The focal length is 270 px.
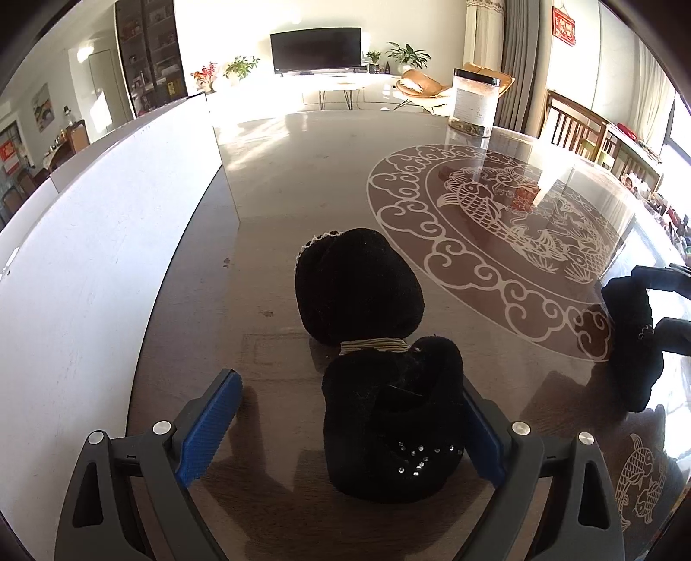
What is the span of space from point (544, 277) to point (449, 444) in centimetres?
16.2

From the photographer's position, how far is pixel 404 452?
0.076 metres

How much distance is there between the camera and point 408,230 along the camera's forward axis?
19.0cm

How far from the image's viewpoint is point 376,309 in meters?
0.100

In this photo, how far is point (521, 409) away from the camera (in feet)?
0.350

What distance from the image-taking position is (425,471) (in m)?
0.071

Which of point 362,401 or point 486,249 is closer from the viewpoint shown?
point 362,401

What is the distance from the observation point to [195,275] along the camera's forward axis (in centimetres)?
17.0

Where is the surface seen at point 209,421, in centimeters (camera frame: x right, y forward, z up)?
(-4.5, 7.9, -4.3)

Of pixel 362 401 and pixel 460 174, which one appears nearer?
pixel 362 401

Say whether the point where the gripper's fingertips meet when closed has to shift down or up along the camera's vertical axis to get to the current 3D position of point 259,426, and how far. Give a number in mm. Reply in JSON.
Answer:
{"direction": "down", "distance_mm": 25}

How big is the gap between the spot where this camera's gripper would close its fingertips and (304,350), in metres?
0.019

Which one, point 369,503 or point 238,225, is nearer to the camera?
point 369,503

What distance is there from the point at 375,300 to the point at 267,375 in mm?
69

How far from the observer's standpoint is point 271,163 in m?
0.274

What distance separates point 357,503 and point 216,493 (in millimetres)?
65

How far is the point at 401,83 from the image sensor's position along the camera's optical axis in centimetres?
152.0

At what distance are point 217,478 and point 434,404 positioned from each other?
0.334 feet

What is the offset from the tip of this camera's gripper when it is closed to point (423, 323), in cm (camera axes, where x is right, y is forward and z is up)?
(4.7, 1.1, 2.1)

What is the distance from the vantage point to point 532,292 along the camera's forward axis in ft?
0.499

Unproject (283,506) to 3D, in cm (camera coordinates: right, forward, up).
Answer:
(-2.4, 8.8, -9.0)

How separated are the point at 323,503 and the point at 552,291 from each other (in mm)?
201

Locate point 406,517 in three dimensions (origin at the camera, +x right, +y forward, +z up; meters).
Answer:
(0.029, 0.083, -0.094)

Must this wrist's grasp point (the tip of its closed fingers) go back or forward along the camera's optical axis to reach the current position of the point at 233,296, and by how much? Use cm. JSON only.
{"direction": "forward", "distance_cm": 2.7}

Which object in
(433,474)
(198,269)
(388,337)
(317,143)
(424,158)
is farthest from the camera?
(317,143)

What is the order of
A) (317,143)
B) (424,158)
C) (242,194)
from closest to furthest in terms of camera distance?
1. (242,194)
2. (424,158)
3. (317,143)

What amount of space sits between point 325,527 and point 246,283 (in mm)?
145
